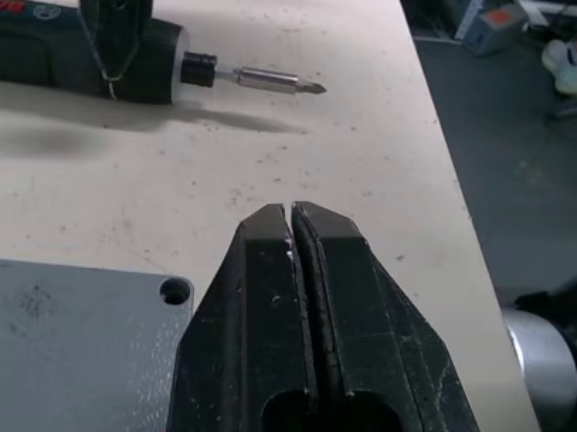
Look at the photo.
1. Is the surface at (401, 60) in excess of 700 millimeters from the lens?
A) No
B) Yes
A
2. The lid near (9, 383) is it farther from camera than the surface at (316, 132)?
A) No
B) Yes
A
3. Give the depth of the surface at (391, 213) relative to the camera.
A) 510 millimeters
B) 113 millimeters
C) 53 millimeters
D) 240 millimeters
D
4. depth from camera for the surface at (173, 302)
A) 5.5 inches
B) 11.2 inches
A
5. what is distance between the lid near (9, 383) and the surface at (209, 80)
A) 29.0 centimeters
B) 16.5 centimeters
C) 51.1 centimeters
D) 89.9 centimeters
B
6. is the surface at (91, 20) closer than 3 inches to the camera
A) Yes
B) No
B
